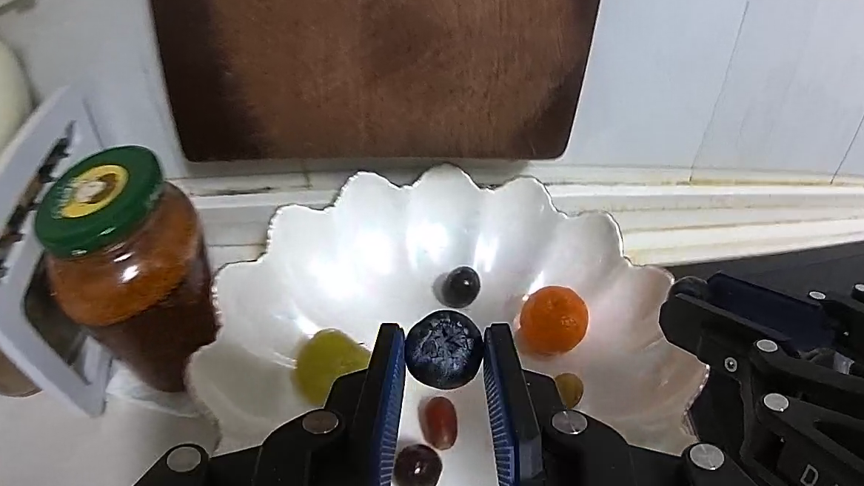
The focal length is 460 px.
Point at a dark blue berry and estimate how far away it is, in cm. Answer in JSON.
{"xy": [443, 349], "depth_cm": 11.7}
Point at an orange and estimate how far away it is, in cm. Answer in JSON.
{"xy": [554, 319], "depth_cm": 27.7}
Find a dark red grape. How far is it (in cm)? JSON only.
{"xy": [417, 470], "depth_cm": 21.2}
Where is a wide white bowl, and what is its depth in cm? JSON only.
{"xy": [642, 310], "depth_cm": 27.4}
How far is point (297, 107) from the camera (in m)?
0.267
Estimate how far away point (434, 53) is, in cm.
25.4
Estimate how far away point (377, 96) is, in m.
0.269
